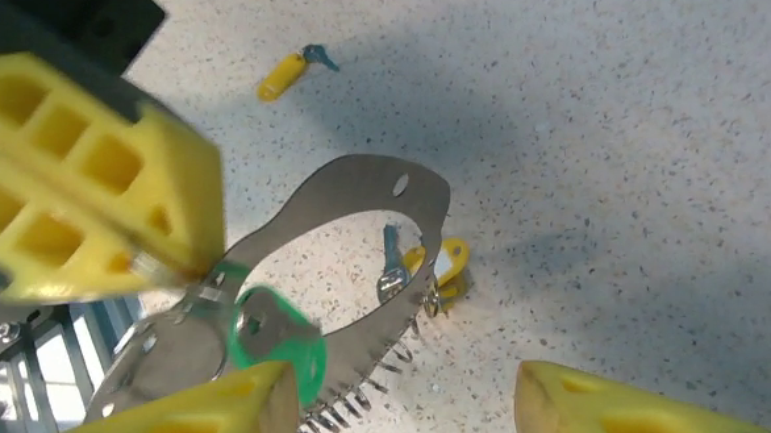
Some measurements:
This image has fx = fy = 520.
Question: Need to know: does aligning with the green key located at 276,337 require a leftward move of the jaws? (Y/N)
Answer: Y

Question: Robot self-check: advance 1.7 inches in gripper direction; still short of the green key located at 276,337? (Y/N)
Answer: N

